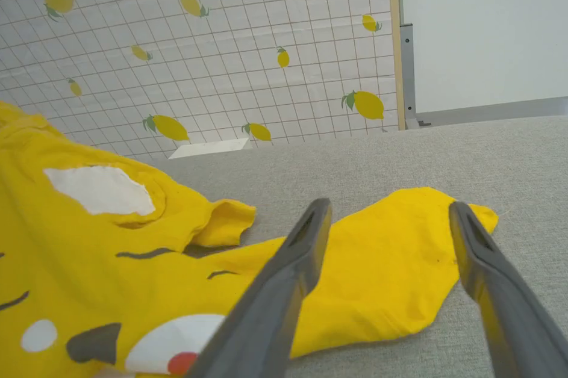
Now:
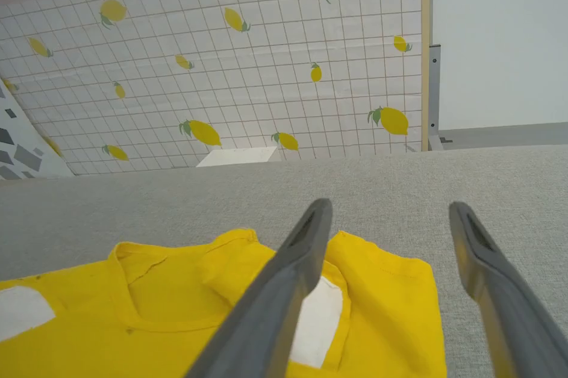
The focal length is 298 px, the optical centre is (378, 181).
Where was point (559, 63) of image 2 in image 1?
[533, 39]
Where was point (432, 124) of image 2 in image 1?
[409, 107]
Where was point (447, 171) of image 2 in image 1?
[416, 148]
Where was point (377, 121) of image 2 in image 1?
[351, 106]
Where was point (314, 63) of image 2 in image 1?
[280, 47]
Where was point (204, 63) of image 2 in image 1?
[163, 53]
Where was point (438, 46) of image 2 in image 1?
[410, 25]
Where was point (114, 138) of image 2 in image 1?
[74, 139]
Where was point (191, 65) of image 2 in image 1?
[150, 56]
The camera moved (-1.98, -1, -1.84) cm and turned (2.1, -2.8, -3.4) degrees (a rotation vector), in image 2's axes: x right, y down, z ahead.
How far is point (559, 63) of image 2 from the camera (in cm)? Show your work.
Same point in image 1: (533, 39)
Lens distortion: small
Without the rotation = (533, 39) rotated by (-2.1, 2.8, 3.4) degrees = (557, 58)
Parallax in y = 58 - 63 = -5 px, too small to triangulate
Depth: about 94.6 cm
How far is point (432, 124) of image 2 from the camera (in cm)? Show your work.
Same point in image 1: (409, 107)
Lens distortion: small
Without the rotation = (409, 107) rotated by (-2.1, 2.8, 3.4) degrees = (427, 120)
Parallax in x = 427 - 432 = -5 px, too small to triangulate
Depth: about 106.8 cm
